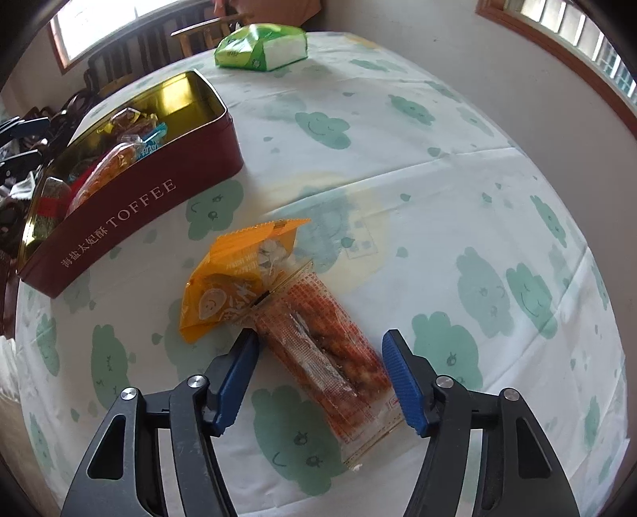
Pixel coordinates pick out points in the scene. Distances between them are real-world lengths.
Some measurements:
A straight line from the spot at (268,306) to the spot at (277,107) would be 215 mm long.
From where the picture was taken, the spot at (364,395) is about 98 mm away.
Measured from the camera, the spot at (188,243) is 146 mm away.
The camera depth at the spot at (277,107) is 215 mm.
